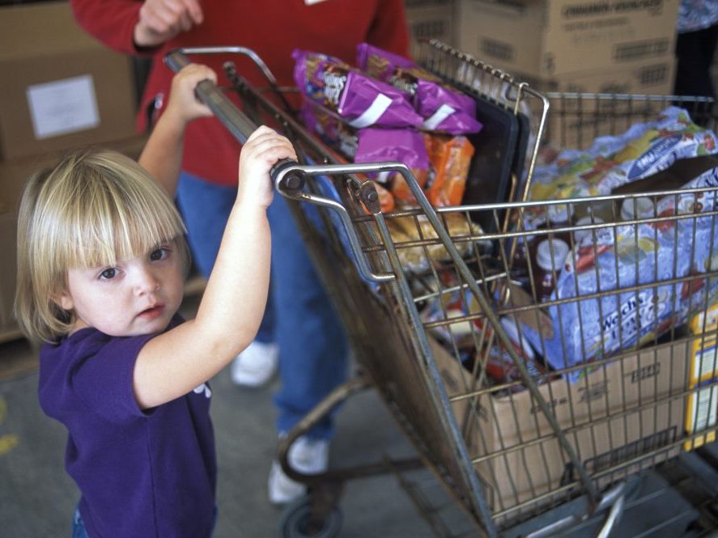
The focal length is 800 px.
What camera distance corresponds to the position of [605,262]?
4.04ft

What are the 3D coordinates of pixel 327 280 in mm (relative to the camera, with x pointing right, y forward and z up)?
(-60, 1526, -22)

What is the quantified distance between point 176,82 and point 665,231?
0.84 m

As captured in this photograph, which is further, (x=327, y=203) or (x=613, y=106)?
(x=613, y=106)

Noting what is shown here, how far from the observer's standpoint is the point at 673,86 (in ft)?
8.25

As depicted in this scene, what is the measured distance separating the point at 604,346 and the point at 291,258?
79 cm

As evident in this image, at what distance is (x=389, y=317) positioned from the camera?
1.25 meters

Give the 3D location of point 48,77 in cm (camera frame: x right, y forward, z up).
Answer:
(-92, 235, 57)

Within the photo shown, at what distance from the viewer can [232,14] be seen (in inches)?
63.4

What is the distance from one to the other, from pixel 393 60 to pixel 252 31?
0.36 m

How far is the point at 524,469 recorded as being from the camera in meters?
1.30

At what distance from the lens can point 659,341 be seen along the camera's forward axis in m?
1.36

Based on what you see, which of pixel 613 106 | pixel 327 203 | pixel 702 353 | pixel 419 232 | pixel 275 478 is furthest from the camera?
pixel 275 478

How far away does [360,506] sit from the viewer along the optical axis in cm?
193

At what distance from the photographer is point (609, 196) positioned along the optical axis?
1.07 m

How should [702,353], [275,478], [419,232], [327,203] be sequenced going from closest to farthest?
1. [327,203]
2. [419,232]
3. [702,353]
4. [275,478]

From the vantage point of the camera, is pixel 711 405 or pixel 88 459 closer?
pixel 88 459

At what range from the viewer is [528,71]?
2.44 meters

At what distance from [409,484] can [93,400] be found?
791 mm

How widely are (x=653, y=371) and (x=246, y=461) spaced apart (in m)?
1.16

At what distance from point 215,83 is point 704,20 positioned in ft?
5.45

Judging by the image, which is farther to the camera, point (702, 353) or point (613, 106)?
point (613, 106)

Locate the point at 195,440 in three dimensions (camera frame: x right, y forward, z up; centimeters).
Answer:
(-25, 120, -26)
